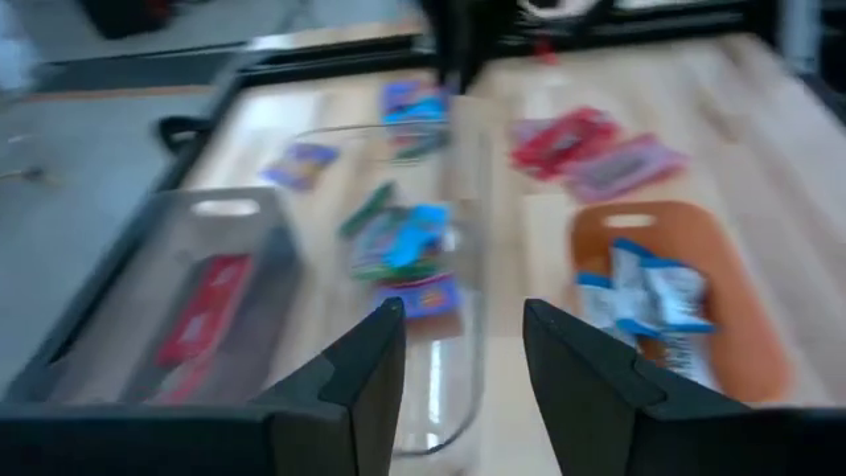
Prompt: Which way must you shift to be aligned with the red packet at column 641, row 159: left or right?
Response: Right, no doubt.

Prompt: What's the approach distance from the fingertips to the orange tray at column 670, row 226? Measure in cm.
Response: About 21.4 centimeters.

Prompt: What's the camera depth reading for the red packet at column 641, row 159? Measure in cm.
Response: Looks like 42.4 centimeters.

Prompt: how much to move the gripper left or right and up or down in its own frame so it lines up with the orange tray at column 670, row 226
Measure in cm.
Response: In the gripper frame, pointing the fingers straight at the orange tray at column 670, row 226 calls for a shift of 17.6 centimeters right and 4.5 centimeters down.

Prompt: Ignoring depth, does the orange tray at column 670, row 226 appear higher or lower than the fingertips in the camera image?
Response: The orange tray at column 670, row 226 is higher in the camera image.

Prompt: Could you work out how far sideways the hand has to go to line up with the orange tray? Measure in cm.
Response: 17.6 centimeters right to line up with the orange tray.

